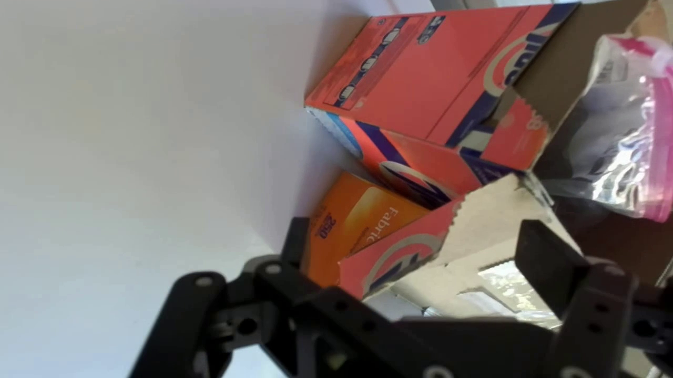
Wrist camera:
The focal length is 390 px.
Point to the orange fabric-sheet box.
Answer: [357, 220]
